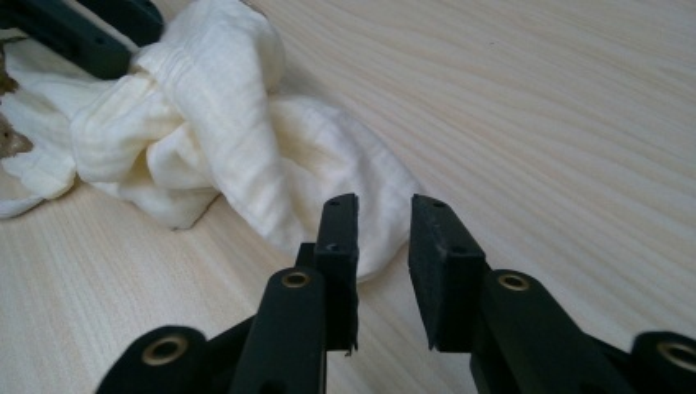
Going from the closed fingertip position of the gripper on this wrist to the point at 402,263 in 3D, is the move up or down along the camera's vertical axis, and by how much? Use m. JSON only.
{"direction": "down", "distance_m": 0.020}

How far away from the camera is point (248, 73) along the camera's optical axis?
0.116 m

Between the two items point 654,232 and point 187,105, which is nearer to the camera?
point 187,105

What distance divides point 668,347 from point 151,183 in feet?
0.567

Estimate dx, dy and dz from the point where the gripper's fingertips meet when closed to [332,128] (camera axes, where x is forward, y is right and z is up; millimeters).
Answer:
(17, -14, 31)

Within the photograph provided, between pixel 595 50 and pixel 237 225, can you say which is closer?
pixel 237 225

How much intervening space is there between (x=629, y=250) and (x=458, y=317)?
4.38 inches

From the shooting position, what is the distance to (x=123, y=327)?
0.460 feet

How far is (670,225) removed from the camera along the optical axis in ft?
0.472

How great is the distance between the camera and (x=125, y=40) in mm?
182

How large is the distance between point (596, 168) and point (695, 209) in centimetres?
3.8

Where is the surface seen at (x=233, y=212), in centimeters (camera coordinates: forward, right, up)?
(16.4, -5.2, -0.7)

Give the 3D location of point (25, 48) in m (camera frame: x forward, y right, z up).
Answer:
(0.170, -0.154, 0.071)

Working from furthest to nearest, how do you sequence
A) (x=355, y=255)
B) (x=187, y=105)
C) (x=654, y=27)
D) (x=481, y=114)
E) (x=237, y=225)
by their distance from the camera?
1. (x=654, y=27)
2. (x=481, y=114)
3. (x=237, y=225)
4. (x=187, y=105)
5. (x=355, y=255)

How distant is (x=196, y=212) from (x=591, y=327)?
16.5cm

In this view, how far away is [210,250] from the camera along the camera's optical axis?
155 mm

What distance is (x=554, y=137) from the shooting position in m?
0.173

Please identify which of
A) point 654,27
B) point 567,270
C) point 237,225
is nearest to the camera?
point 567,270

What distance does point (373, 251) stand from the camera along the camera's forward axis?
0.389 feet

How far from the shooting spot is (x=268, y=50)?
0.140 m

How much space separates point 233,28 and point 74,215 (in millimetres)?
122

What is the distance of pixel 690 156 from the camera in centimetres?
16.1

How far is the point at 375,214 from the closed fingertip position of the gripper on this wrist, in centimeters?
1.0

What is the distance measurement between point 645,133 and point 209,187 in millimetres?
205

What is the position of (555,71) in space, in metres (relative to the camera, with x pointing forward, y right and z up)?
(0.197, 0.116, 0.070)

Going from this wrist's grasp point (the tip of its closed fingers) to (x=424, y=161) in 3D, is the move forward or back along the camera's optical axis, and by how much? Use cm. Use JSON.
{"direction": "forward", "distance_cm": 5.8}

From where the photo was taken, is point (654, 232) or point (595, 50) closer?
point (654, 232)
